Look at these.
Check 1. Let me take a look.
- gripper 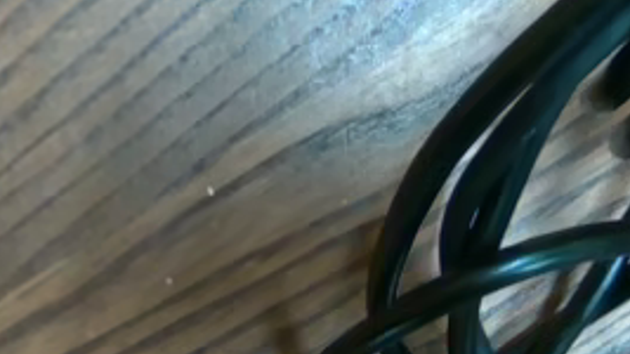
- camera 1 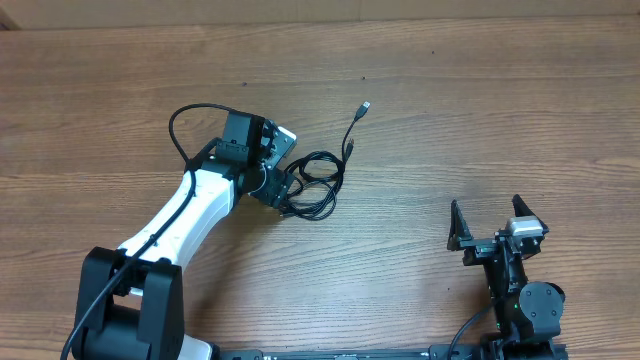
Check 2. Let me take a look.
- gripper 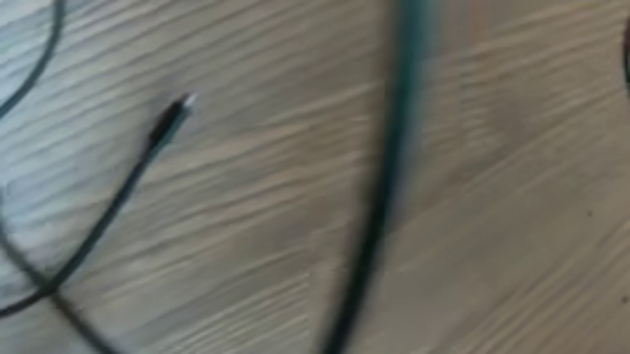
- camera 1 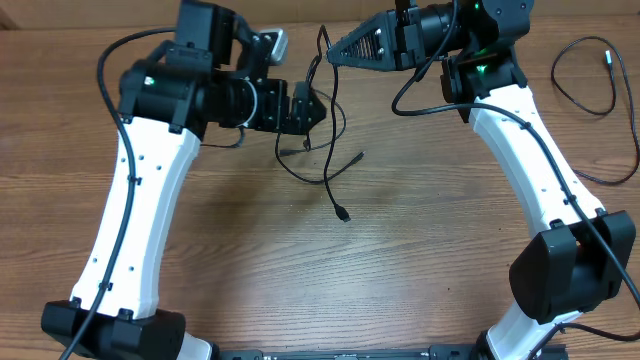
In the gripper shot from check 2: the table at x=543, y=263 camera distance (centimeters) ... 53.0
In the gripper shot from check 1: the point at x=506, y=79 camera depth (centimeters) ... 8.6
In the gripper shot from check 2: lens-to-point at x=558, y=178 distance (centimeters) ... 54.3
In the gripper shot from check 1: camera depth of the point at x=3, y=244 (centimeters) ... 15.2
